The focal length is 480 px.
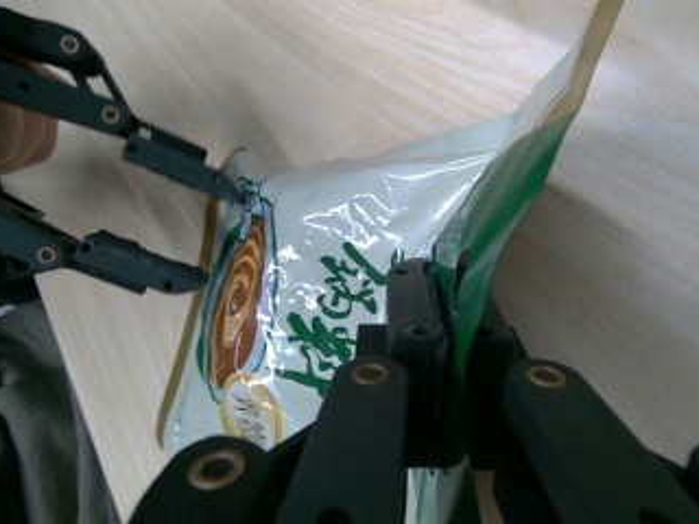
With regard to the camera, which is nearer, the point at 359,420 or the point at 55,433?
the point at 359,420

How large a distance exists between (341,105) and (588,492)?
16.1 centimetres

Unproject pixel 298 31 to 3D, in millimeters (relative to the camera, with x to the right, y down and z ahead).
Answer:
(-22, -99, 206)

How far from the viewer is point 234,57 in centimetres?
22.7

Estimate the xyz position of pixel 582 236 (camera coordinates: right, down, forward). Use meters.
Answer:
(0.062, -0.007, 0.123)

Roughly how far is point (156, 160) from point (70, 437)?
0.862 ft

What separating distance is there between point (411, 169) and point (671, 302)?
0.256ft

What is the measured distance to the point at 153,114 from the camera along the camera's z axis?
25.6 cm

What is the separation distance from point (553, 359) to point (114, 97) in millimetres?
160

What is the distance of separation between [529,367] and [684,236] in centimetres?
7.1

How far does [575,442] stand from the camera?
0.054 m

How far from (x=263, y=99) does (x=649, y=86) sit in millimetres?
148

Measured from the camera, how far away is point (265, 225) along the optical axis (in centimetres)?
15.9

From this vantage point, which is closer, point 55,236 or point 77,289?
point 55,236

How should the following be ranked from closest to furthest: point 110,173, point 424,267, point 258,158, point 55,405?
point 424,267, point 258,158, point 110,173, point 55,405

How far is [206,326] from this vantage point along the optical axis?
0.169 metres

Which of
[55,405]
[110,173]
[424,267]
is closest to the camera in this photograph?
[424,267]

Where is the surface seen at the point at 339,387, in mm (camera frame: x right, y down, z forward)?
(-1, 18, 68)

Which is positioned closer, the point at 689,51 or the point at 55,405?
the point at 689,51

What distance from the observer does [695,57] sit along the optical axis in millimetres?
116

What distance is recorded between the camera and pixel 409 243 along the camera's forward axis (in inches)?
5.55

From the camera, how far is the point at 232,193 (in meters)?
0.166

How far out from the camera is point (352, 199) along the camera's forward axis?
0.487 feet
